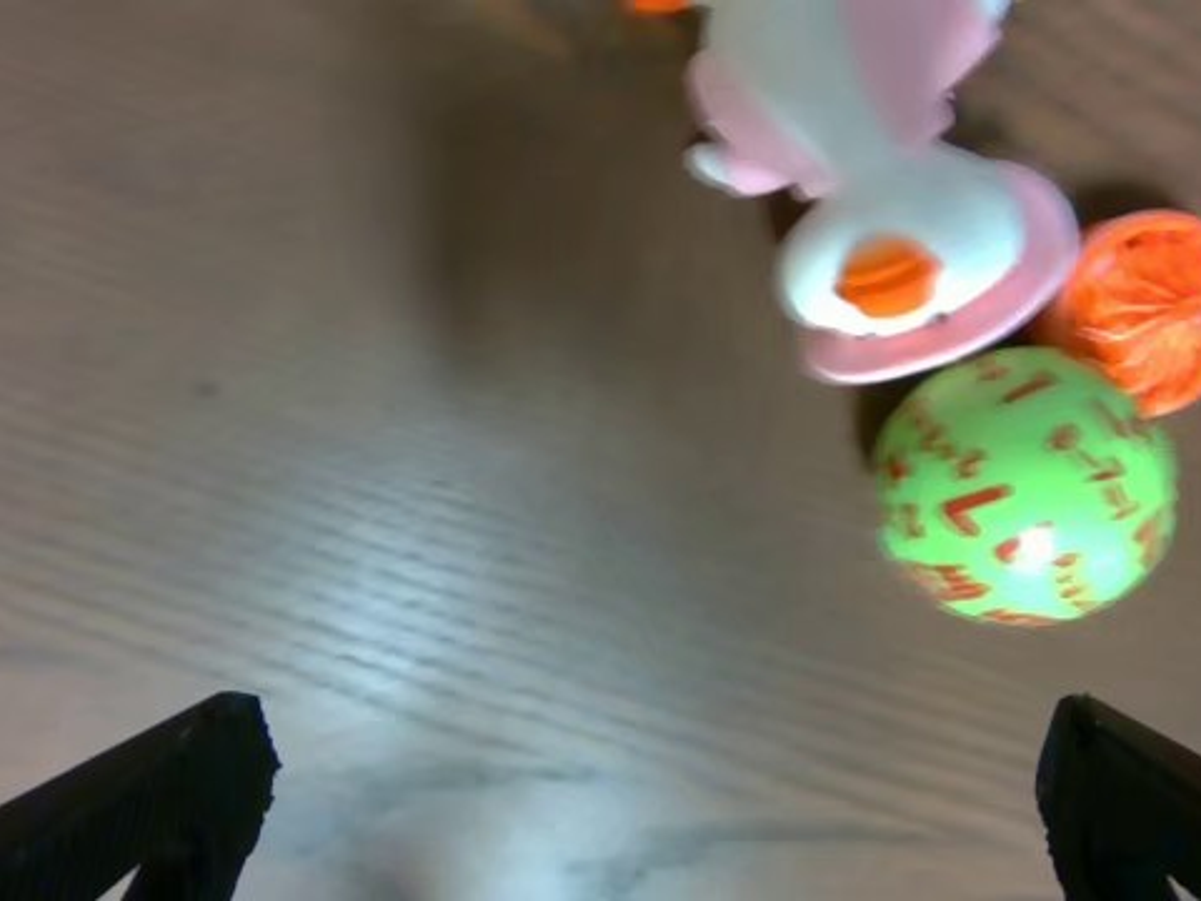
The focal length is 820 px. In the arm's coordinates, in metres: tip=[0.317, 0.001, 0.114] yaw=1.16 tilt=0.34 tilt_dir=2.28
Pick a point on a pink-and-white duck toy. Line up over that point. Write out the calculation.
Pink-and-white duck toy: pixel (927, 254)
Spot straight below the gripper: (564, 508)
Offset right in the image ≈ 0.070 m
Offset up in the image ≈ 0.063 m
Image right, in the arm's axes = (cos(yaw), sin(yaw)) = (cos(1.16), sin(1.16)) = (0.399, 0.917)
Image up, in the arm's axes = (-sin(yaw), cos(yaw)) = (-0.917, 0.399)
Move = offset right × image right + offset up × image up = 0.070 × (0.399, 0.917) + 0.063 × (-0.917, 0.399) = (-0.030, 0.089) m
Goal = tip + move = (0.317, 0.001) + (-0.030, 0.089) = (0.287, 0.090) m
Distance to move = √((-0.030)² + 0.089²) = 0.094 m
Lined up before the move (within 0.02 m)? 0.094 ≥ 0.02, so no
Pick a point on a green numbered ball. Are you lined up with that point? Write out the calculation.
Green numbered ball: pixel (1027, 466)
Spot straight below the gripper: (564, 508)
Offset right in the image ≈ 0.090 m
Offset up in the image ≈ 0.021 m
Image right, in the arm's axes = (cos(yaw), sin(yaw)) = (cos(1.16), sin(1.16)) = (0.399, 0.917)
Image up, in the arm's axes = (-sin(yaw), cos(yaw)) = (-0.917, 0.399)
Move = offset right × image right + offset up × image up = 0.090 × (0.399, 0.917) + 0.021 × (-0.917, 0.399) = (0.017, 0.091) m
Goal = tip + move = (0.317, 0.001) + (0.017, 0.091) = (0.334, 0.092) m
Distance to move = √(0.017² + 0.091²) = 0.093 m
Lined up (within 0.02 m)? 0.093 ≥ 0.02, so no
